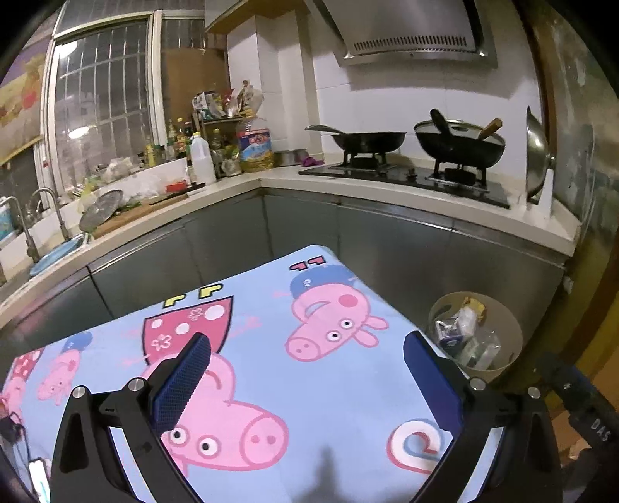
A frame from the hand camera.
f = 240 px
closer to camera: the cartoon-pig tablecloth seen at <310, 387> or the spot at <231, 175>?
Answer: the cartoon-pig tablecloth seen at <310, 387>
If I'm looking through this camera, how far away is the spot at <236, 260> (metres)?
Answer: 0.992 m
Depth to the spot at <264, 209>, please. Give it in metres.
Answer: 1.030 m
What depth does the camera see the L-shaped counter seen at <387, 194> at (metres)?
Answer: 0.621 m
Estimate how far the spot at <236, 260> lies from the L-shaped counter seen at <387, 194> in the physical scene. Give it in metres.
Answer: 0.671 m
